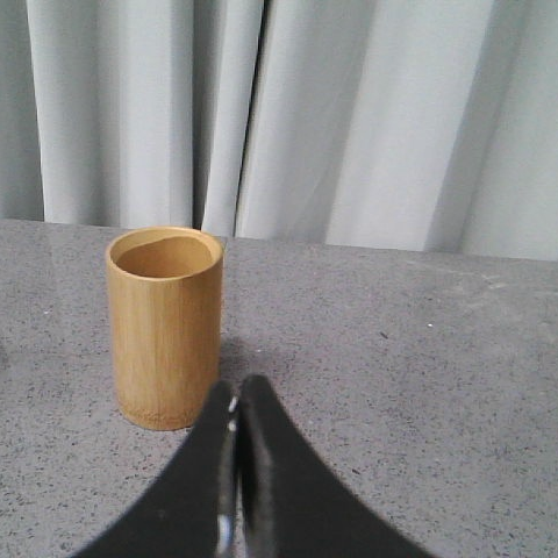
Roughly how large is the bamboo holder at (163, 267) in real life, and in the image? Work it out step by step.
Actual size ≈ 14.7 cm
Edge pixels: (164, 227), (164, 429)
Apparent size = 429 - 227 = 202 px
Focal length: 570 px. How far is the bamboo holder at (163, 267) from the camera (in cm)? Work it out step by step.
Distance from the camera = focal length × actual size / apparent size = 570 × 14.7 / 202 = 41.5 cm
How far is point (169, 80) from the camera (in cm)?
63.2
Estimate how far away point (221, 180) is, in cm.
68.5
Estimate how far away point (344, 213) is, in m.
0.736
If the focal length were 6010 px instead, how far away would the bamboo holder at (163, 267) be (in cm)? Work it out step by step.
Distance from the camera = focal length × actual size / apparent size = 6010 × 14.7 / 202 = 437.4 cm
